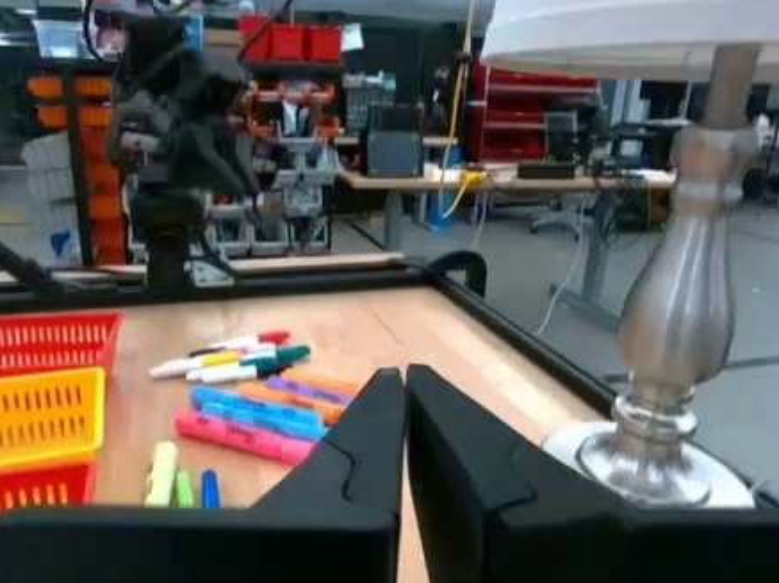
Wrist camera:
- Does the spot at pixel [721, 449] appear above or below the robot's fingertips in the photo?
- Below
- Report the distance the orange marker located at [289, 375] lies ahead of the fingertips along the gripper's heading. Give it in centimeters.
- Around 37.8 centimeters
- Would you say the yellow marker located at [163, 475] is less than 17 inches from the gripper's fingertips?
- Yes
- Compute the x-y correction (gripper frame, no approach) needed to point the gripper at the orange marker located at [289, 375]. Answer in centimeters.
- Left: 6.1 centimeters; down: 20.7 centimeters
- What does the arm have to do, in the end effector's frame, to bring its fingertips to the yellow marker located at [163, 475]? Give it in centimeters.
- Left: 13.1 centimeters; down: 19.4 centimeters; forward: 21.9 centimeters
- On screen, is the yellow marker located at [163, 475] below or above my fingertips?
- Below
